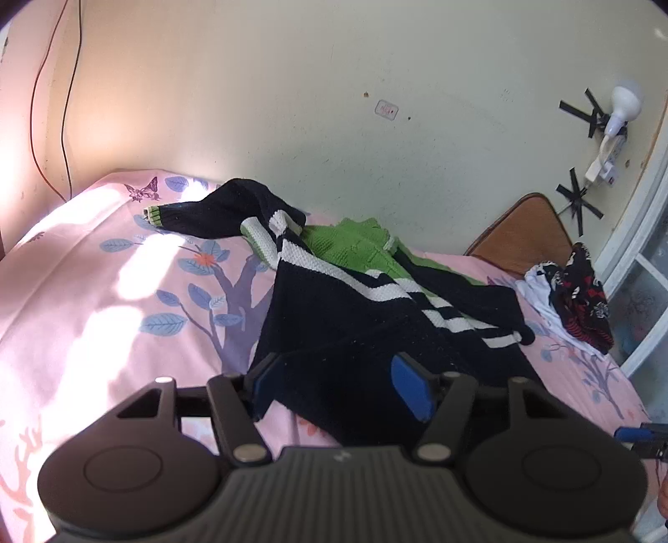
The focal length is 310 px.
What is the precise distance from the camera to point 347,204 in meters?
0.495

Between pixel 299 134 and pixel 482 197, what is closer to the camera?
pixel 299 134

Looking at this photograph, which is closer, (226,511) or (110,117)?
(226,511)

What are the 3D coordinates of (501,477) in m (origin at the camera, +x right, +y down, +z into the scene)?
(0.032, 0.038, 0.048)

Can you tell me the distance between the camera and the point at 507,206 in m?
0.538

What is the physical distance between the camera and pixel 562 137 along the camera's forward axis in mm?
453

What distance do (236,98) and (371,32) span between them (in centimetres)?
21.3

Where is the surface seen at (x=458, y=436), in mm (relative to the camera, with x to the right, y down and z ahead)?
(28, 35, 65)

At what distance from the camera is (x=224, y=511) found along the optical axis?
41 millimetres

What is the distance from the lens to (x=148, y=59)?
0.940 ft

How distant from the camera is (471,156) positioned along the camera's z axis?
1.529 ft

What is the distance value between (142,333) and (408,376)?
0.687ft

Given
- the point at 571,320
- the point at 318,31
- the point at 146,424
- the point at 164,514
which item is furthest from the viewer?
the point at 571,320

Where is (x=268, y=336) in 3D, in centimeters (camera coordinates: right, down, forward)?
(-6.2, 4.0, 25.3)

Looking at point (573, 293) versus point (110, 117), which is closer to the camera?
point (110, 117)

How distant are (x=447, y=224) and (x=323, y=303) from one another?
353 millimetres

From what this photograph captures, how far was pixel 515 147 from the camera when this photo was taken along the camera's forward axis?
461 millimetres

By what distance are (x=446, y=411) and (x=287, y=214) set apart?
0.326m

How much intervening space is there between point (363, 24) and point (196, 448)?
481 millimetres

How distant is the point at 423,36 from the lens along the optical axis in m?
0.332

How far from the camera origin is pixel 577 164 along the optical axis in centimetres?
49.3

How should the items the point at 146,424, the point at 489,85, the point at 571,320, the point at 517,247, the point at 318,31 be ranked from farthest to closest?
the point at 517,247 → the point at 571,320 → the point at 489,85 → the point at 318,31 → the point at 146,424
